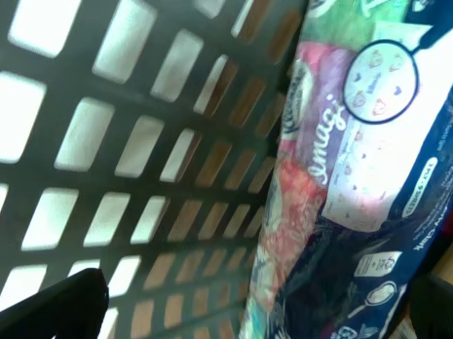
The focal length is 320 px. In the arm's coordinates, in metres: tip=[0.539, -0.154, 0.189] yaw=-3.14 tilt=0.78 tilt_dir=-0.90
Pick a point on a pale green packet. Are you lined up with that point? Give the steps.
Pale green packet: at (339, 20)
Where the gripper would land if it went straight down: (316, 266)
Error right in the image ≈ 0.022 m
Error up in the image ≈ 0.089 m
Image right, in the arm's axes = (cos(yaw), sin(yaw)) = (cos(-3.14), sin(-3.14)) = (-1.000, -0.002)
Image up, in the arm's axes = (-sin(yaw), cos(yaw)) = (0.002, -1.000)
Move = error right · image right + error up · image up = 0.022 · (-1.000, -0.002) + 0.089 · (0.002, -1.000) = (-0.022, -0.089) m
Target = tip + move = (0.539, -0.154) + (-0.022, -0.089) = (0.517, -0.243) m
Length of the move = √((-0.022)² + (-0.089)²) = 0.092 m
Lined up (within 0.02 m)? 0.092 ≥ 0.02, so no
